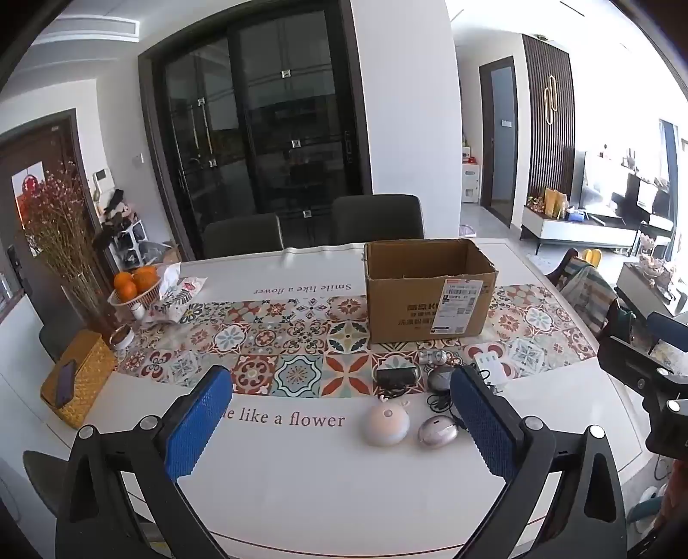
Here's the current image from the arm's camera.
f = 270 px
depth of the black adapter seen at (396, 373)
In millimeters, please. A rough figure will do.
The black adapter seen at (396, 373) sits about 423 millimeters away.

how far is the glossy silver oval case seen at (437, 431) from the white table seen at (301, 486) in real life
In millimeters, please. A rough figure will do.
Looks like 211 millimeters.

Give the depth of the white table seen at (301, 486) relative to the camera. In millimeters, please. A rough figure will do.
Depth: 301 millimeters.

